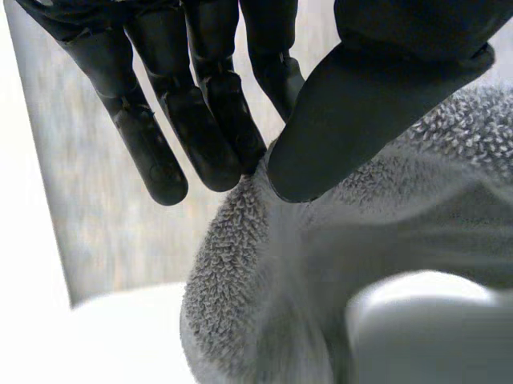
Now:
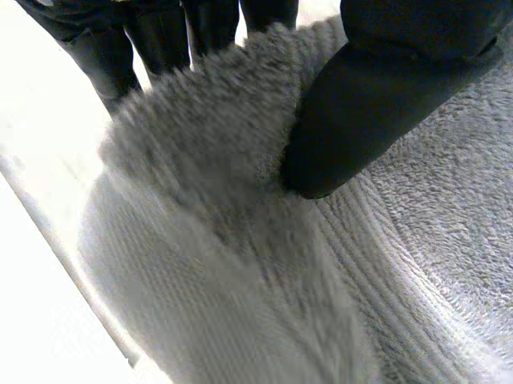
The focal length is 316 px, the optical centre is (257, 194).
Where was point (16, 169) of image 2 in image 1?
[37, 87]
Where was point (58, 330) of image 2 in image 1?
[17, 240]
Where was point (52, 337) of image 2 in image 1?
[9, 243]
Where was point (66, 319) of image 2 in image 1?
[28, 234]
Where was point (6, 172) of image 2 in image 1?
[28, 87]
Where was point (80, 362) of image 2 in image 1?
[26, 277]
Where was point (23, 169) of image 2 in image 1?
[43, 89]
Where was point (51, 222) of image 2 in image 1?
[50, 146]
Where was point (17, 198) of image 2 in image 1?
[28, 113]
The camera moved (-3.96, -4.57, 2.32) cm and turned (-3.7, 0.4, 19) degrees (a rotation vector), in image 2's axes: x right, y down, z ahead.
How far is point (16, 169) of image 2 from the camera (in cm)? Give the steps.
Same point in image 1: (37, 87)
Lens distortion: small
Without the rotation = (37, 87) rotated by (3.7, -0.4, -19) degrees = (3, 144)
Disparity in y = 144 - 169 = -25 px
Pixels from centre = 144 - 194 = -50 px
Depth = (focal length × move down - pixels from centre × move ahead) / disparity = (316 × (-4.57) - (-50) × 2.32) / (-25) = (-1444.12 - (-116)) / (-25) = -1328.12 / (-25) = 53.1 cm
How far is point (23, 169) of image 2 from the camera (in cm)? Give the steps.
Same point in image 1: (43, 89)
Lens distortion: small
Without the rotation = (43, 89) rotated by (3.7, -0.4, -19) degrees = (10, 144)
Disparity in y = 144 - 169 = -25 px
Pixels from centre = 144 - 194 = -50 px
Depth = (focal length × move down - pixels from centre × move ahead) / disparity = (316 × (-4.57) - (-50) × 2.32) / (-25) = (-1444.12 - (-116)) / (-25) = -1328.12 / (-25) = 53.1 cm
